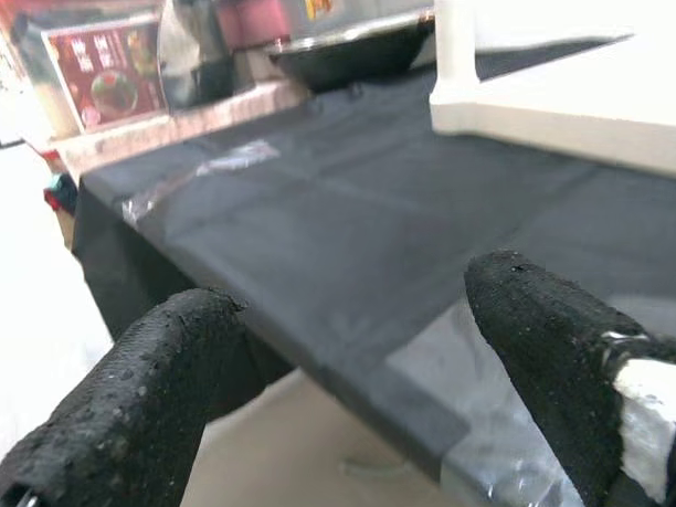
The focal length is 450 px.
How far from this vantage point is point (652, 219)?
0.249m

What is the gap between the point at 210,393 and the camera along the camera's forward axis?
0.089 m

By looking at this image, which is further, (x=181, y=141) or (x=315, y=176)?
(x=181, y=141)

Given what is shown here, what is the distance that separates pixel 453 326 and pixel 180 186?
0.346 m

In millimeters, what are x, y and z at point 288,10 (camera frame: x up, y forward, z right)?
(508, 940, -102)

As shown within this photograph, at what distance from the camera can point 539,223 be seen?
26.5 centimetres

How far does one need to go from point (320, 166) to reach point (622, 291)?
0.953 ft

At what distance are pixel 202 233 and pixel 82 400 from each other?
295 mm

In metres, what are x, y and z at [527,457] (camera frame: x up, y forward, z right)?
(-0.064, 0.140, 0.059)

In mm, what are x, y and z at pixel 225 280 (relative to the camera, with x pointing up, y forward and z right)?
(-17, 284, -70)

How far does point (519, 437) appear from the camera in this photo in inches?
5.73

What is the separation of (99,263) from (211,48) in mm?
601

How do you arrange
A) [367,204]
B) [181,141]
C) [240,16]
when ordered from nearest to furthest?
[367,204]
[181,141]
[240,16]

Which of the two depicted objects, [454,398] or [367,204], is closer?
[454,398]

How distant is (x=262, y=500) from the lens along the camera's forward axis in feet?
2.812

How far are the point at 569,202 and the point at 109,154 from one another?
89.4 cm

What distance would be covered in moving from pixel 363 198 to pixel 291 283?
116mm

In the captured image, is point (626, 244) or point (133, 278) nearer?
point (626, 244)

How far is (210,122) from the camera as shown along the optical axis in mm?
1021

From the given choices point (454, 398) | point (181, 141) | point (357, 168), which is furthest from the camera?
point (181, 141)

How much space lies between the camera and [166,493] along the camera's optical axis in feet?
0.227

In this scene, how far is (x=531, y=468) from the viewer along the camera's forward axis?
0.447 ft

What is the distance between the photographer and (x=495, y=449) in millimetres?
145
